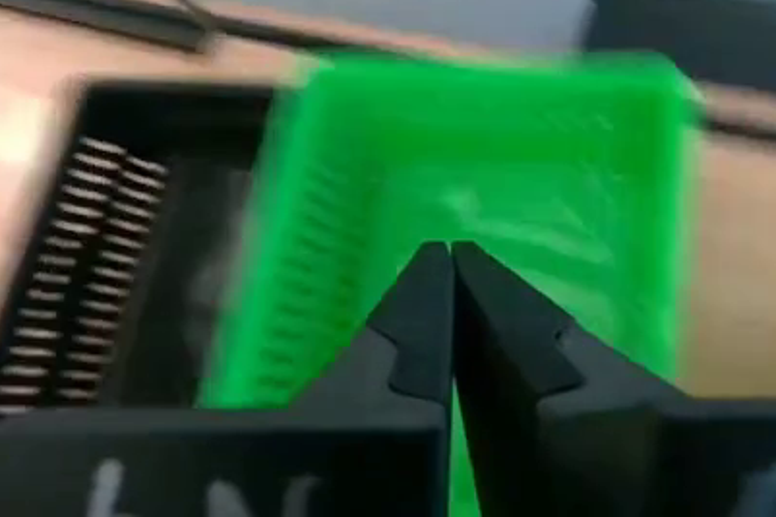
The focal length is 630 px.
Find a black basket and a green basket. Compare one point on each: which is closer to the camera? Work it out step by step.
Black basket: at (101, 332), depth ≈ 25.7 cm
Green basket: at (566, 217), depth ≈ 20.8 cm
Depths: 20.8 < 25.7
Closer to the camera: green basket
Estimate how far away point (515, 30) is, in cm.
116.2
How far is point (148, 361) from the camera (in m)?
0.26
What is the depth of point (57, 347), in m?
0.24
